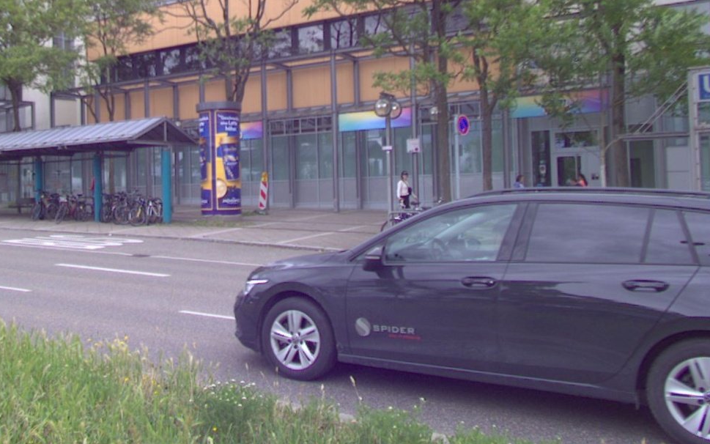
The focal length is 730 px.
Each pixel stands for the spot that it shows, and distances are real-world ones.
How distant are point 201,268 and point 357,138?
59.1ft

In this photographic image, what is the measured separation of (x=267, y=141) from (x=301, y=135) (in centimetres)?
166

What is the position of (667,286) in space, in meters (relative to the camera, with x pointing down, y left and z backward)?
(0.33, -1.72, -4.55)

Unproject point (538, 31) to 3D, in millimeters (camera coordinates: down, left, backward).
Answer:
(-4025, -3878, -16568)

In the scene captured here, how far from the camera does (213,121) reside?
2455cm

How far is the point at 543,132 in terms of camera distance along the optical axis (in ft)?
95.7

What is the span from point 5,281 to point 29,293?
159cm

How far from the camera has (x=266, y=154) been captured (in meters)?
31.2

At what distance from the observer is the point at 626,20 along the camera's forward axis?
70.8ft

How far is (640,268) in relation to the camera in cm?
466

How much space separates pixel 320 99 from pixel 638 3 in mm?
16703

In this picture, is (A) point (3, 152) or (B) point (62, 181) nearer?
(A) point (3, 152)

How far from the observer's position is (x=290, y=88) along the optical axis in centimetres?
3314

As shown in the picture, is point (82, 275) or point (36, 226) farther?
point (36, 226)

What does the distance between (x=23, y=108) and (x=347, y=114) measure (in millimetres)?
22496

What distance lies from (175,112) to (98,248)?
18.2m

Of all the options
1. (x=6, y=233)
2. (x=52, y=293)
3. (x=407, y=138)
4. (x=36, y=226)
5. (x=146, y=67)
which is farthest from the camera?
(x=146, y=67)

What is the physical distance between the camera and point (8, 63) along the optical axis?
2806 centimetres

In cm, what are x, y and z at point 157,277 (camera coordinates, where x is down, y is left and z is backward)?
(99, 354, -1285)

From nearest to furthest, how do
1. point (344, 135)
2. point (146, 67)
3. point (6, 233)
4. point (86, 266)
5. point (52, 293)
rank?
1. point (52, 293)
2. point (86, 266)
3. point (6, 233)
4. point (344, 135)
5. point (146, 67)

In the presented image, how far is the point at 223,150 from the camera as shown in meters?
24.6

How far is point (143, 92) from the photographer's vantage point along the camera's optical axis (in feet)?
121

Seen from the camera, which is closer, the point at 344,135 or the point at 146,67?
the point at 344,135
